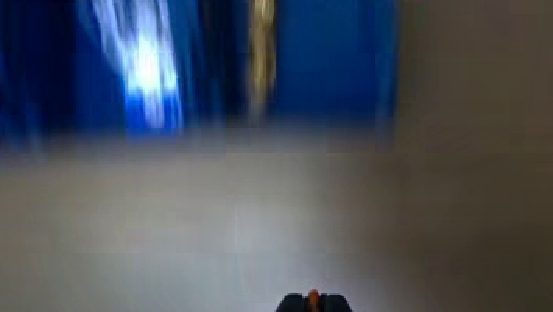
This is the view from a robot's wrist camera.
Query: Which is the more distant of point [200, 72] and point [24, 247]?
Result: point [24, 247]
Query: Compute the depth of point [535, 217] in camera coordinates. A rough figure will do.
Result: 29 cm
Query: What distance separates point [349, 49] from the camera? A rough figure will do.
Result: 30 cm
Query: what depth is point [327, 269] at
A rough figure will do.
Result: 30 cm
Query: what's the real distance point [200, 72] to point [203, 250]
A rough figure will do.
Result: 11 cm
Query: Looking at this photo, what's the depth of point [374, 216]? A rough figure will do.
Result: 30 cm
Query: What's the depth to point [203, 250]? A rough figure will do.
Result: 31 cm
